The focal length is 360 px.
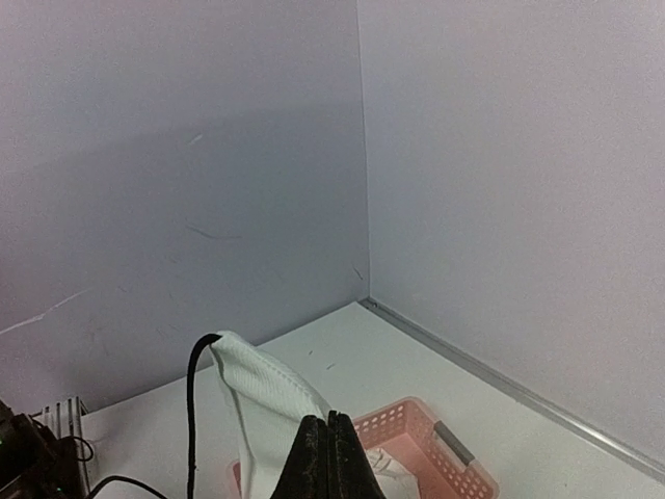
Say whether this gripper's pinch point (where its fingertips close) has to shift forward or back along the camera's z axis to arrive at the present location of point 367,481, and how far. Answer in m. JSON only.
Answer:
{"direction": "back", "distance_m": 0.033}

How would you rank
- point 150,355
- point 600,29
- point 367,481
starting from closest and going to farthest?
point 367,481
point 600,29
point 150,355

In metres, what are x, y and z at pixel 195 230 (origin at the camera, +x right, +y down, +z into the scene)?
(-0.234, -0.037, 0.618)

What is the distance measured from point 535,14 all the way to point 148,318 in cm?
82.7

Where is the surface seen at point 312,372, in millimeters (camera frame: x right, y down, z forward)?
(-26, 240, 675)

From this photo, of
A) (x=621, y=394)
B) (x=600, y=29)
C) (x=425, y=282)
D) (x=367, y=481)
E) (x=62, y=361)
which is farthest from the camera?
(x=425, y=282)

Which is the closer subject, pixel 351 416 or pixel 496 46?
pixel 496 46

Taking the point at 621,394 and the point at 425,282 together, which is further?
the point at 425,282

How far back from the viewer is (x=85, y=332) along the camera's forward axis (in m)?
0.538

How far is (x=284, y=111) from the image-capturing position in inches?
25.55

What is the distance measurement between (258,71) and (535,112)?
18.81 inches

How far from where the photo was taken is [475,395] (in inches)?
22.54

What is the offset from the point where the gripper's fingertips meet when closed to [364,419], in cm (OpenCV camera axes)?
(5.4, 18.8, 37.2)

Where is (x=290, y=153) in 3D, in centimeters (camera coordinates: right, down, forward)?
(-6.9, -19.2, 68.5)

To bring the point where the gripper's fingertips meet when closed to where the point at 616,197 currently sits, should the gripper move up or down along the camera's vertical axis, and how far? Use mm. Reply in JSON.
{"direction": "up", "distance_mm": 125}

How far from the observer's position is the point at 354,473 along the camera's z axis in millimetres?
64

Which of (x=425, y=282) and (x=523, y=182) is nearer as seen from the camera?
(x=523, y=182)

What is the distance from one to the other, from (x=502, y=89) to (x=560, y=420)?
56.5 cm

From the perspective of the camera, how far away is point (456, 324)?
0.703m

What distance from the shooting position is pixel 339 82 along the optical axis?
2.286 feet

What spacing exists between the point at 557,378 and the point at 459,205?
36.8cm

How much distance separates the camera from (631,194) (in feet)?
1.164

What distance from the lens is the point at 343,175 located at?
77.8 cm

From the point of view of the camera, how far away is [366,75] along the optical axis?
710 mm

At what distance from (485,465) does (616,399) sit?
25.2cm

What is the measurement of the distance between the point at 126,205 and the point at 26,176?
183 millimetres

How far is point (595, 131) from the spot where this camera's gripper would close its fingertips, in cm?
51.1
